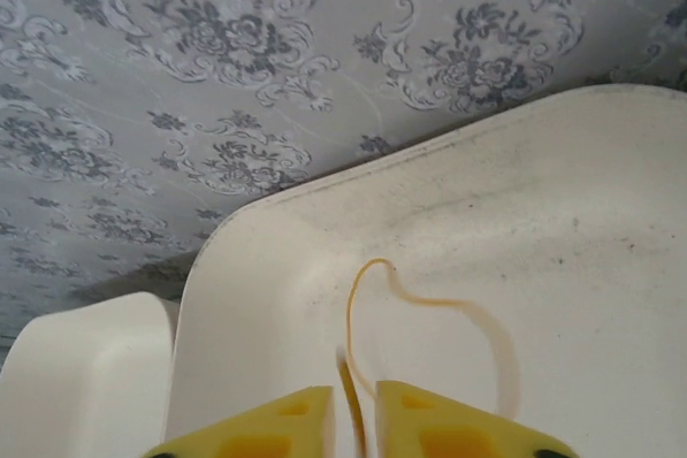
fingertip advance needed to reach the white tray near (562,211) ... 5 inches
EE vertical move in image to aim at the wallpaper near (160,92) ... up
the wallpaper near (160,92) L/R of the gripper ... left
